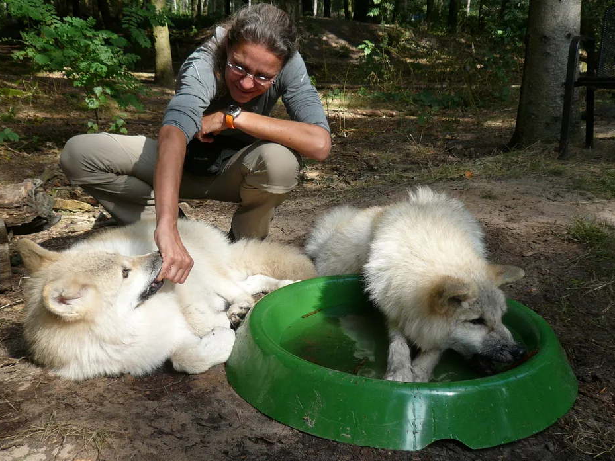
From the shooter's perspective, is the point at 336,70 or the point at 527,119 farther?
the point at 336,70

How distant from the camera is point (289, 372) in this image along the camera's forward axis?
2.15 meters

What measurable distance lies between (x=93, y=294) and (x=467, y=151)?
5.12 metres

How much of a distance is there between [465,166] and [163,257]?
159 inches

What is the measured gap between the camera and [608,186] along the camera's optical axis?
14.6 feet

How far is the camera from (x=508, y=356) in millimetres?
2424

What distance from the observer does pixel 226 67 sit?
9.74ft

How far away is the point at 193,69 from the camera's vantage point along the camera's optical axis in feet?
9.69

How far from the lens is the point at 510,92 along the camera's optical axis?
29.8 ft

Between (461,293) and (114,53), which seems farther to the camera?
(114,53)

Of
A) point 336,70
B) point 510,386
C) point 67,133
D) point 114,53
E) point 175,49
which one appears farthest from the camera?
point 175,49

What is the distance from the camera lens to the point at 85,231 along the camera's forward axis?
172 inches

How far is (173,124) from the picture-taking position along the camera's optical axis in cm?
261

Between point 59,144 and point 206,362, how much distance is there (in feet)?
16.3

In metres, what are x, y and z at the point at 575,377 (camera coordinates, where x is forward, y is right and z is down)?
(2.36, 1.26, 0.70)

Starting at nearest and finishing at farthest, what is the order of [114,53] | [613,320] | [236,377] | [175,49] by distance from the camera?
[236,377], [613,320], [114,53], [175,49]

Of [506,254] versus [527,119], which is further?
[527,119]

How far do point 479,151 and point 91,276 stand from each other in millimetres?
5120

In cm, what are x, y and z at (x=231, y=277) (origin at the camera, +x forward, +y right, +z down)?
(333, -51, 32)

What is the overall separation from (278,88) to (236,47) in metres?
0.56

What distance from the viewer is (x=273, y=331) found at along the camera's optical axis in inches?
105

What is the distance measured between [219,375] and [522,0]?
1695 centimetres

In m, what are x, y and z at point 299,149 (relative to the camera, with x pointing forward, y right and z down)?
(3.14, -0.05, -0.52)
